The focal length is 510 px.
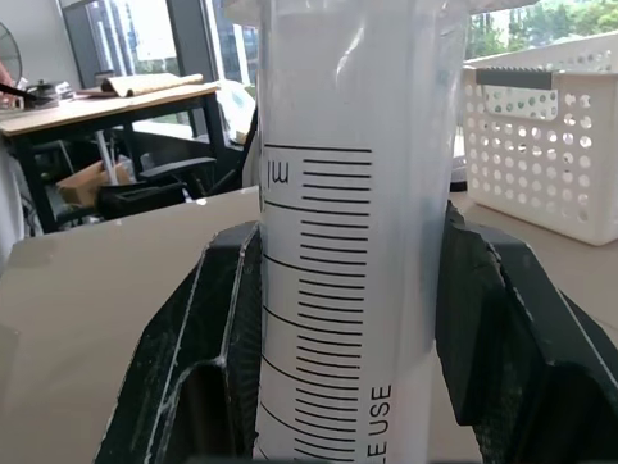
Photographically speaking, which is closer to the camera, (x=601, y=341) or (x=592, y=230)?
(x=601, y=341)

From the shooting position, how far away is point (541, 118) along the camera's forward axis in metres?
0.370

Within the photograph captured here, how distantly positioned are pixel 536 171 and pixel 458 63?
1.126 ft

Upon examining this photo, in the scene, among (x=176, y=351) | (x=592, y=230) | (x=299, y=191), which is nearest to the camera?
(x=176, y=351)

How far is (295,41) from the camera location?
0.080m

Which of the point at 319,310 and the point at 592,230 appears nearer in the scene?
the point at 319,310

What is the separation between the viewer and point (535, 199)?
0.403 meters

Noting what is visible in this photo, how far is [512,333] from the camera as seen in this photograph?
6.8cm

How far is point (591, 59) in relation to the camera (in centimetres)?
49.6

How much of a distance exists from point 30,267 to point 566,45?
22.45 inches

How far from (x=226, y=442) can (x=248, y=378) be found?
11 mm

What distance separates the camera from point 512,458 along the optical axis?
0.068 m

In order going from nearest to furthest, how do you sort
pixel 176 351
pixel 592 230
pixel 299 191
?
pixel 176 351 < pixel 299 191 < pixel 592 230

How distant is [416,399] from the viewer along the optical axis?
9.7cm

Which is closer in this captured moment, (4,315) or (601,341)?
(601,341)

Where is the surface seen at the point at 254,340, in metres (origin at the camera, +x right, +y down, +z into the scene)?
(-0.009, 0.017, 0.082)

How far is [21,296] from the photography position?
0.438 metres

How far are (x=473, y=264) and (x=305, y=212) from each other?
28mm

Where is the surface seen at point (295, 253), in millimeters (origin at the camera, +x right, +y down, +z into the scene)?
(-3, 4, 87)

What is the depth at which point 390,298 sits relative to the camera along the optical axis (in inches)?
3.40

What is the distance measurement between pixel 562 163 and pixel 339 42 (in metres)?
0.341

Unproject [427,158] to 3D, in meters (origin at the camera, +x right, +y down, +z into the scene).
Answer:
(0.019, -0.012, 0.083)

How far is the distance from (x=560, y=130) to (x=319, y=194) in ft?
1.094
